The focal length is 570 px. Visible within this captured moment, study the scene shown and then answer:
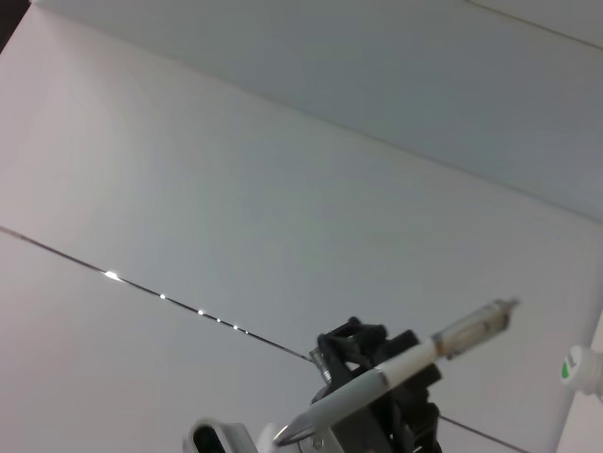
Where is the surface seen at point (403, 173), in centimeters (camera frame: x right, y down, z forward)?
(15.7, -9.0, 93.9)

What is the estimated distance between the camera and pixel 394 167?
3.088 feet

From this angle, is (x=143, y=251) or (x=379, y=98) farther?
(x=143, y=251)

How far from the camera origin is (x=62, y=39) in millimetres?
1023

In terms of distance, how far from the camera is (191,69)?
3.270 ft

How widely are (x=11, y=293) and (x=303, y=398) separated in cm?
49.6

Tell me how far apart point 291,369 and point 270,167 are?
329 millimetres

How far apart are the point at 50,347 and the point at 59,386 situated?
62 mm

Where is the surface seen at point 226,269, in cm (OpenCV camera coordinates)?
(-13.2, 6.7, 91.7)

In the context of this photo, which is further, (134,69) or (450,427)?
(134,69)

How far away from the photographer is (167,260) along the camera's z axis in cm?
92.6

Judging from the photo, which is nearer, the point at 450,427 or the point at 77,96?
the point at 450,427

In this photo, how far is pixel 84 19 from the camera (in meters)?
1.00

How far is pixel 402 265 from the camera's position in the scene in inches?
35.66

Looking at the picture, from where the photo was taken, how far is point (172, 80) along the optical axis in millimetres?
996

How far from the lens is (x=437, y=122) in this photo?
812 millimetres

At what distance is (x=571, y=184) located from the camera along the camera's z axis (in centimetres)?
82.7

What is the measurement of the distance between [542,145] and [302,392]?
1.608ft

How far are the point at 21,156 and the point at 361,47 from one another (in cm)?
62.2

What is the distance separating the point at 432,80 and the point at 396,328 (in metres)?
0.38

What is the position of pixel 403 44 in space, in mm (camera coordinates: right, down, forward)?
(111, -213, 668)
